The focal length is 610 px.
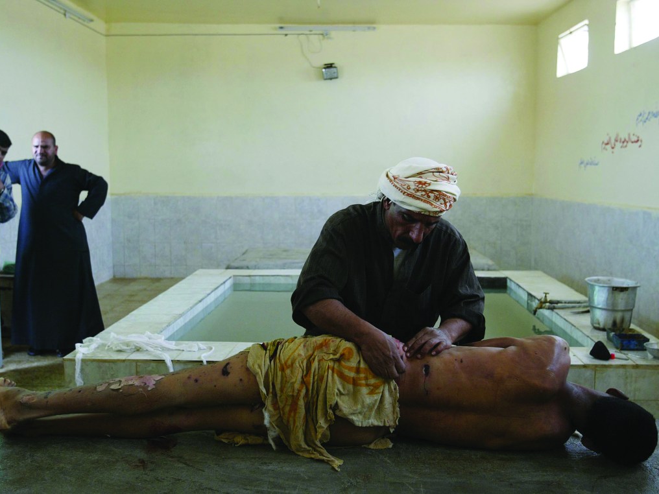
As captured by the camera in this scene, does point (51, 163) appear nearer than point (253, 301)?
Yes

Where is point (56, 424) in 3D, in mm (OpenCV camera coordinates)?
(-950, 620, 2111)

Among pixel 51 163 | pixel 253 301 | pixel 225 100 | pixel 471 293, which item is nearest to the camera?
pixel 471 293

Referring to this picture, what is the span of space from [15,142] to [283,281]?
269 cm

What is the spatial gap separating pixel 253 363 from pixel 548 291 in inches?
123

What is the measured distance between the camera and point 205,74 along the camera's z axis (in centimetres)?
755

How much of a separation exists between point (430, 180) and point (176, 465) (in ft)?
4.09

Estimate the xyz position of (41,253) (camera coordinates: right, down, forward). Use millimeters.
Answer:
(-2031, 48, 4279)

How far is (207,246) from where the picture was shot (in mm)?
7746

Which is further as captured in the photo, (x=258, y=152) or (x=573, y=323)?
(x=258, y=152)

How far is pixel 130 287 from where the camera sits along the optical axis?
7108 mm

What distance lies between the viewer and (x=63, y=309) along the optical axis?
431 cm

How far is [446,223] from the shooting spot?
2.28 m

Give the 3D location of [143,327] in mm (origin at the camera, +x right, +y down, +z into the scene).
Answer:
(-1049, 454, 3417)

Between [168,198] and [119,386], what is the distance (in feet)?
19.4

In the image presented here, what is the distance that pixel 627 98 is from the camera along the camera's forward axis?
511 centimetres

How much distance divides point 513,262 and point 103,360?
5906mm

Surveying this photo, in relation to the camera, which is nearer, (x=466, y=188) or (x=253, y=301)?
(x=253, y=301)

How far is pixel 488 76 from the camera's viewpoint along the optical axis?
7557mm

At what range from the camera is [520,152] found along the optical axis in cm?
765

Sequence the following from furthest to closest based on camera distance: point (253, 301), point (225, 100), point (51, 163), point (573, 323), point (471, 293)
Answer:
point (225, 100)
point (253, 301)
point (51, 163)
point (573, 323)
point (471, 293)

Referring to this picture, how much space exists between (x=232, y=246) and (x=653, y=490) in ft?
21.0

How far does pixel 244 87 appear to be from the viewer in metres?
7.56
